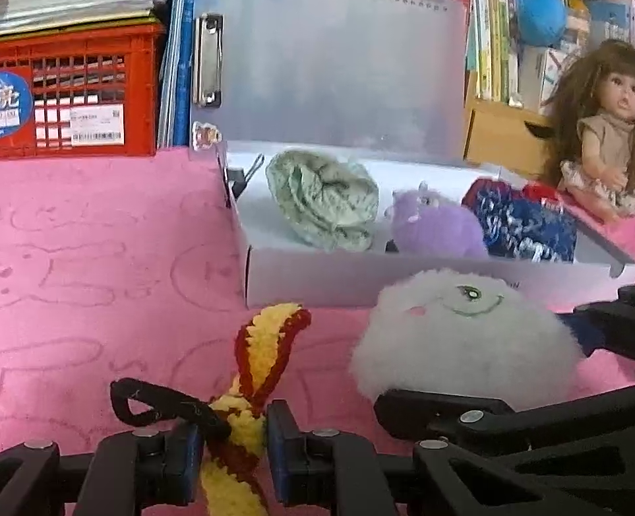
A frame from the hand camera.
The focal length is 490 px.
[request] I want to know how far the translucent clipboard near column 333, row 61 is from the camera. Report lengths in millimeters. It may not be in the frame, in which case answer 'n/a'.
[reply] 522 mm
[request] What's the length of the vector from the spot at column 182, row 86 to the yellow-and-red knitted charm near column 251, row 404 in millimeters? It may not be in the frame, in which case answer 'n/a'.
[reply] 447 mm
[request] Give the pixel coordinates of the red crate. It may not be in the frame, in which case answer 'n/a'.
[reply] column 4, row 94
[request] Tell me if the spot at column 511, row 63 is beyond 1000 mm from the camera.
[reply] no
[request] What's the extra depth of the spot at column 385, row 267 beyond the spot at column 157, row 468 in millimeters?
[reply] 179 mm
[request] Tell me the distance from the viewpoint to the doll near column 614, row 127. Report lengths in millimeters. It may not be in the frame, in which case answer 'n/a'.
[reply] 546 mm
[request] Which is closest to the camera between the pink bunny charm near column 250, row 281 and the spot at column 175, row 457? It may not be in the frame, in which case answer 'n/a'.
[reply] n/a
